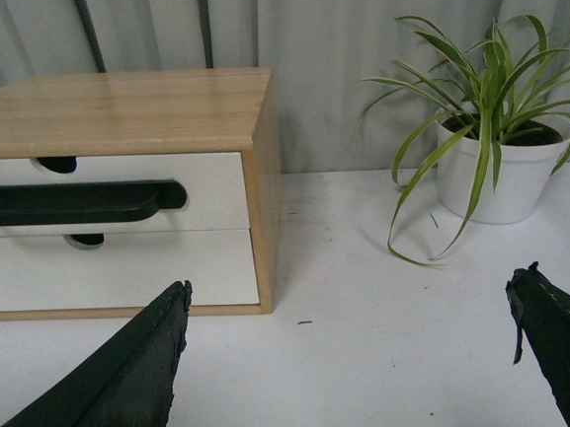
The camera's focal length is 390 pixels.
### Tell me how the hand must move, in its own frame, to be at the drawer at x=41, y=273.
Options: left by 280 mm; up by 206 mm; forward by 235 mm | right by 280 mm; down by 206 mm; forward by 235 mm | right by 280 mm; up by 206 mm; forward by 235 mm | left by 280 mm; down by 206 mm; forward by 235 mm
left by 280 mm; down by 206 mm; forward by 235 mm

